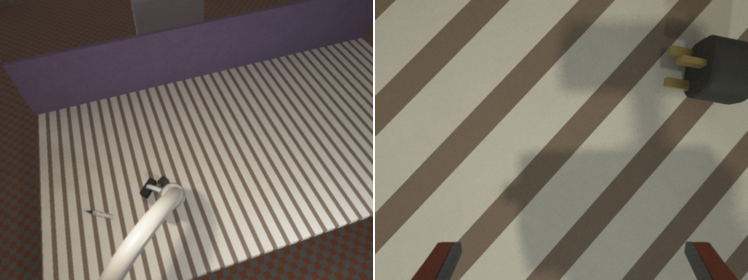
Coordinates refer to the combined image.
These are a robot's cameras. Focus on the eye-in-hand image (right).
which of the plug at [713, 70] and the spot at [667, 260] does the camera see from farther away Probably the spot at [667, 260].
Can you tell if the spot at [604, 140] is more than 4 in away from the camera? Yes.
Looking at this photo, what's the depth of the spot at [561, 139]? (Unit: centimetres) 22.4 cm or so.
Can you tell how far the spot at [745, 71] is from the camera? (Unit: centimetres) The spot at [745, 71] sits about 19.9 cm away.
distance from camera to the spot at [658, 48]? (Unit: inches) It's 9.2 in away.
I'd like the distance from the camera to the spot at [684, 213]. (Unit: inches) Somewhere near 9.2 in.
